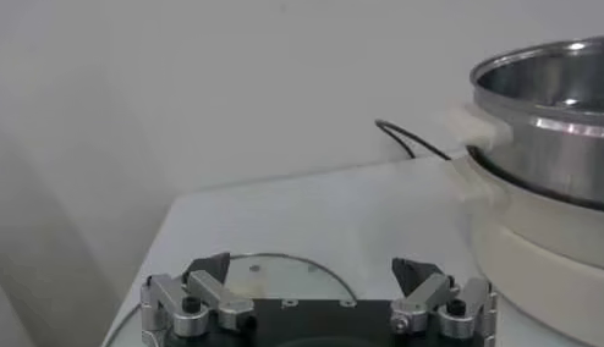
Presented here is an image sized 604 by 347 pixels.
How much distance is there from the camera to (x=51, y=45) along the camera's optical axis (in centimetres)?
63.5

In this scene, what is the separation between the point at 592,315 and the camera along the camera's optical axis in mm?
348

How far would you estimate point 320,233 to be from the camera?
58.3cm

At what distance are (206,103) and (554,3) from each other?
59.9cm

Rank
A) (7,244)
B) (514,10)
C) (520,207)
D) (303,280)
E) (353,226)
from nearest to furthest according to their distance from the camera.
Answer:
(520,207)
(303,280)
(353,226)
(514,10)
(7,244)

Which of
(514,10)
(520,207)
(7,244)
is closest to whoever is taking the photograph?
(520,207)

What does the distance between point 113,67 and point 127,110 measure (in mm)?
75

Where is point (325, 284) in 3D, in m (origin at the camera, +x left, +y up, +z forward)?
(-0.028, -0.131, 0.482)

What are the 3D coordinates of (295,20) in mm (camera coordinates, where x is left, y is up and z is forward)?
(11, 247, 644)

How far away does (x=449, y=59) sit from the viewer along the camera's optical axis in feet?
2.252

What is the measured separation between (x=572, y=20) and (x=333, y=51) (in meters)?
0.400

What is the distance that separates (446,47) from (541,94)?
0.221m

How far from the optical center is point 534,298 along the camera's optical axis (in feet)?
1.269

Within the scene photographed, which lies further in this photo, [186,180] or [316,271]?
[186,180]

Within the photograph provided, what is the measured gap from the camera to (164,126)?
0.705 metres

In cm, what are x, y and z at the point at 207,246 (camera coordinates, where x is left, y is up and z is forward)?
(14.0, -10.7, 59.1)

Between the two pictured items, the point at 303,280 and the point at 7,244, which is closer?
the point at 303,280

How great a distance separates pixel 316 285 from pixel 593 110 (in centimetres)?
39.6

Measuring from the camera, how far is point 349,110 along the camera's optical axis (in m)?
0.716

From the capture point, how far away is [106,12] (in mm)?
620

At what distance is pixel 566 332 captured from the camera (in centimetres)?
37.0

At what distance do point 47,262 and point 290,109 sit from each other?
58.8cm

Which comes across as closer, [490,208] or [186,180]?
[490,208]
